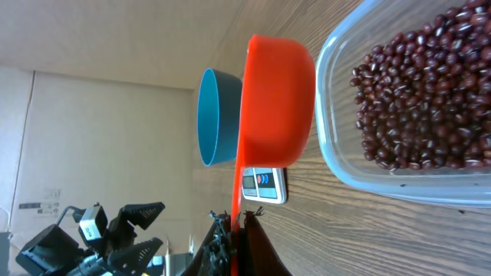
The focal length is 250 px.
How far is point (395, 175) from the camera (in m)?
0.158
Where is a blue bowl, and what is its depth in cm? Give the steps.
Location: (220, 87)
Edges: (214, 163), (221, 72)
Span in pixels = √((221 − 214)² + (163 − 72)²) = 91 px
True span ≈ 14.0 cm
Depth = focal length × true span ÷ span in pixels = 250 × 14.0 ÷ 91 = 38.5 cm
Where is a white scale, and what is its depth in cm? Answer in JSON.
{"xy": [263, 181], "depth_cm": 40.9}
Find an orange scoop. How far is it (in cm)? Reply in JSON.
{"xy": [278, 87], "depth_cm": 9.2}
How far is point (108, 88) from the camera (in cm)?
107.6
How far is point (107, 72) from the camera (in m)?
0.976
